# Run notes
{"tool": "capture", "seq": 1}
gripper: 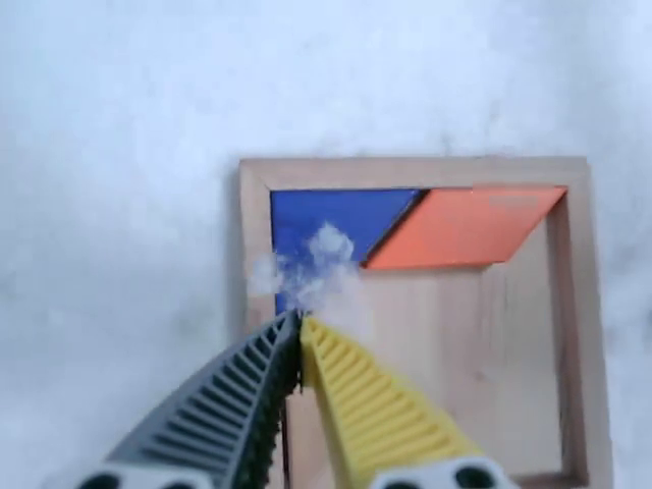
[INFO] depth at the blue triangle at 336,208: 14.0 cm
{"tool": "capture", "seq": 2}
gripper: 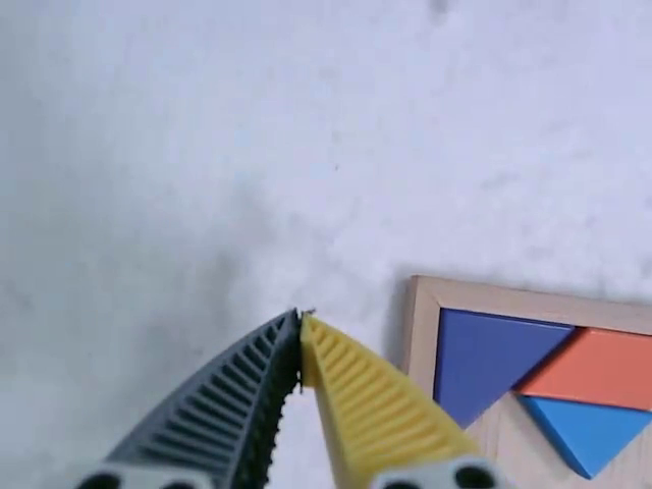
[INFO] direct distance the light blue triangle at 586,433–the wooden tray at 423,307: 6.6 cm
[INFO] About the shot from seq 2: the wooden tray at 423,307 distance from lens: 14.8 cm
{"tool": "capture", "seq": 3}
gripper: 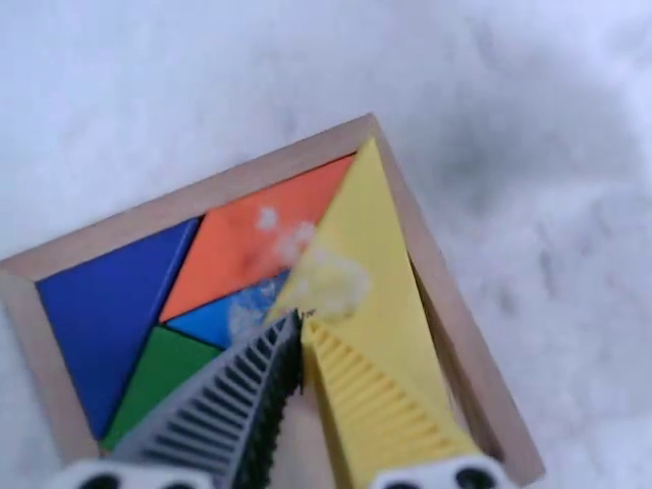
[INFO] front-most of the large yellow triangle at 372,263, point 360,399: point 360,399
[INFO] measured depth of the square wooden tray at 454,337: 14.2 cm
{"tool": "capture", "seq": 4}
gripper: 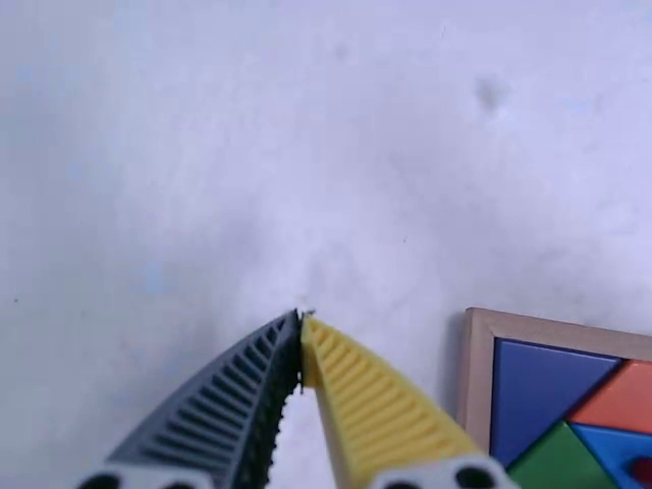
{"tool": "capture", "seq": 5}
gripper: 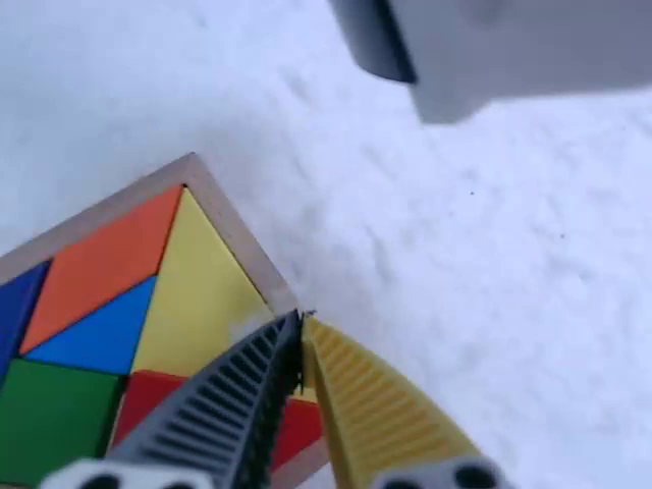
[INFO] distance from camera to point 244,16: 18.0 cm
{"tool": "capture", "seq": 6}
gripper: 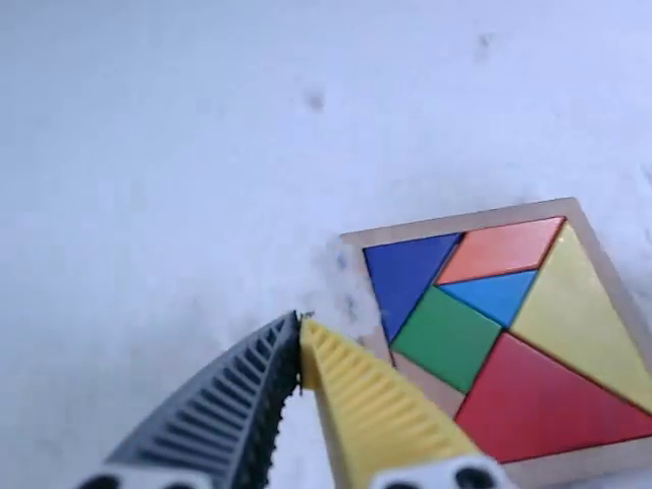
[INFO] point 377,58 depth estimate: 26.3 cm
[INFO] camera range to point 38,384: 19.3 cm
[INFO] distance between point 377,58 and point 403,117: 4.3 cm
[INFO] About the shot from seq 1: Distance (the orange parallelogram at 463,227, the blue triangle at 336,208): 4.1 cm
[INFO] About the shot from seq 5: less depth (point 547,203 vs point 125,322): point 125,322
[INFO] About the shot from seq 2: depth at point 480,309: 15.0 cm
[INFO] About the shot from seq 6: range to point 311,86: 25.4 cm
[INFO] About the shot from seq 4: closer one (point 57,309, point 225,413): point 225,413
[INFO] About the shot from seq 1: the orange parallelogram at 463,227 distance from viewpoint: 14.5 cm
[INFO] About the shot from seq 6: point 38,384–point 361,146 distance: 18.1 cm
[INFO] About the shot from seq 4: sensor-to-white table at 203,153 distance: 16.8 cm
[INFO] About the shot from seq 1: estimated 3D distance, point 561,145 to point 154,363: 14.7 cm
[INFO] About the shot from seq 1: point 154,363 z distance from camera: 13.8 cm
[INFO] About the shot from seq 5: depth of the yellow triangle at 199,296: 16.2 cm
